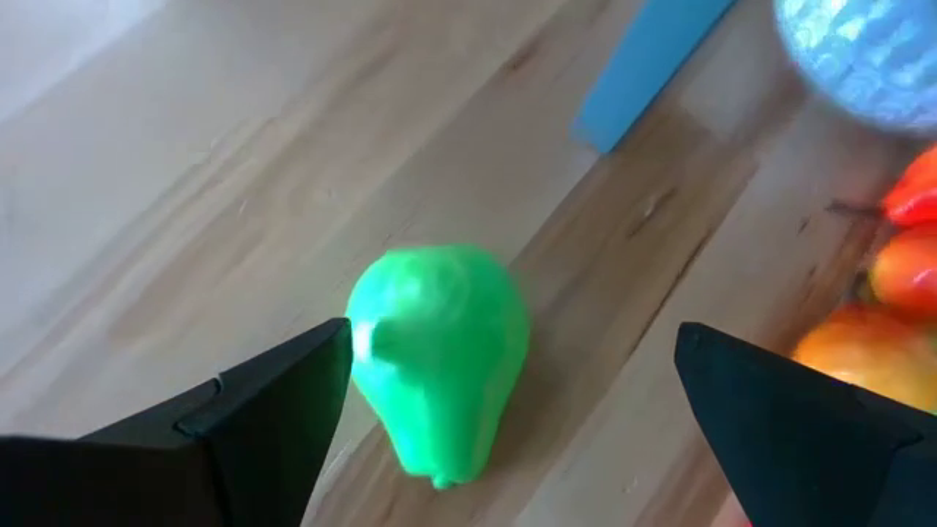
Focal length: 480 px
What distance lies between the green fruit at 437,359 and the tips of the gripper in centimeters?
1.8cm.

